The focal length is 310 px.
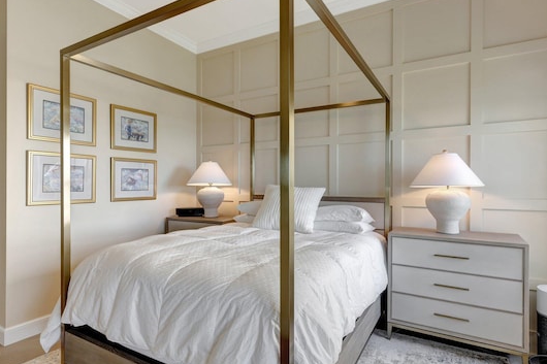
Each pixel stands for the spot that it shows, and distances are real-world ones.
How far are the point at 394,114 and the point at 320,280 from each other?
2019mm

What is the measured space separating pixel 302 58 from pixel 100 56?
198 cm

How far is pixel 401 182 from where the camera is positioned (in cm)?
278

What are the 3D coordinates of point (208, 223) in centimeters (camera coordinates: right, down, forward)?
(-66, 43, 321)

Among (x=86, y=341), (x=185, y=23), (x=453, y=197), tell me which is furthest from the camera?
(x=185, y=23)

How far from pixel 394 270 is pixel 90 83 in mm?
3086

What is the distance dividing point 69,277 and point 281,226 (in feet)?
4.65

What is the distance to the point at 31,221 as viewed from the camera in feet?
8.02

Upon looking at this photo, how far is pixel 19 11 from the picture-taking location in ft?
7.89

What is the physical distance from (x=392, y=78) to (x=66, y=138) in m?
2.57

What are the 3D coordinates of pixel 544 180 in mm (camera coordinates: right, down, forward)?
(1985, -5, 2288)

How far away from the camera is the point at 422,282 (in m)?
2.19

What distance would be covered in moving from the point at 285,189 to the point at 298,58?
269 cm

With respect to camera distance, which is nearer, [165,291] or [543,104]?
[165,291]

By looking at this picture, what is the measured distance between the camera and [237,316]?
111 centimetres

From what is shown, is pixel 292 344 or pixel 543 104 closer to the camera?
pixel 292 344

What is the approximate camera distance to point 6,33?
7.70 feet

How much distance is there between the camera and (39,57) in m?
2.52

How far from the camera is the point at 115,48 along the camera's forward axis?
3.15 meters

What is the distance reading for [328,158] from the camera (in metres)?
3.14

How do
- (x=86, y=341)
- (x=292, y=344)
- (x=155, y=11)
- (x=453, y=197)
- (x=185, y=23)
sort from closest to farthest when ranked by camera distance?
(x=292, y=344) → (x=155, y=11) → (x=86, y=341) → (x=453, y=197) → (x=185, y=23)

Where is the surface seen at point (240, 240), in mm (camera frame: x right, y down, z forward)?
(-210, 382, 2007)

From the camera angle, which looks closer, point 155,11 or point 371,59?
point 155,11
